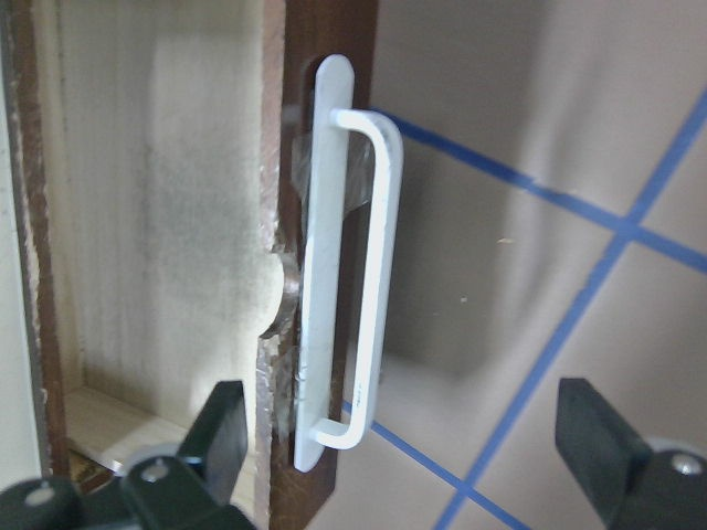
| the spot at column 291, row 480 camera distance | 27 centimeters |
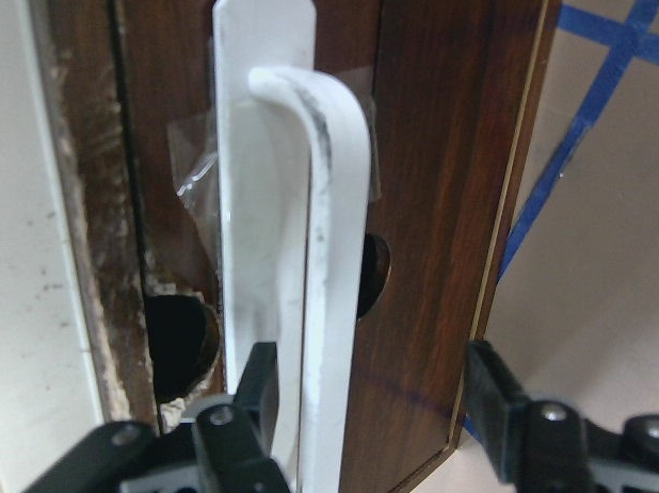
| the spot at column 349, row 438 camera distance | 24 centimeters |
